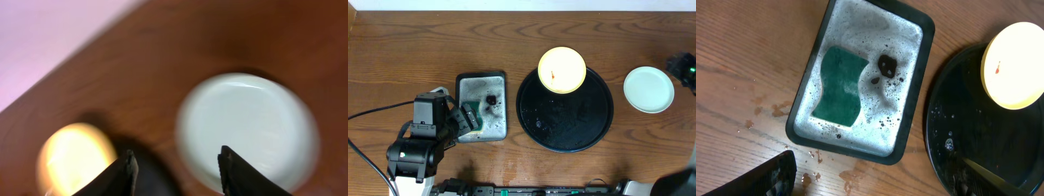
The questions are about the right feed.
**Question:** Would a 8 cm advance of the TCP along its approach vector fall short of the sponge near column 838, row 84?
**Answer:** yes

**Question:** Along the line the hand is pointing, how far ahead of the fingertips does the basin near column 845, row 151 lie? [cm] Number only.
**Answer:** 15.0

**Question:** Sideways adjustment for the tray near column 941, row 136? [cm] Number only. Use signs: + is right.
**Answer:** 13.8

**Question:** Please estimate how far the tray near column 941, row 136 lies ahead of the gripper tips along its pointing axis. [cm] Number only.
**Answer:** 21.0

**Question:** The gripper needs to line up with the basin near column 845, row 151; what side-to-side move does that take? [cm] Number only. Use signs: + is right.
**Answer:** -4.1

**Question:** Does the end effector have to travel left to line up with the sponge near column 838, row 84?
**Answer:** yes

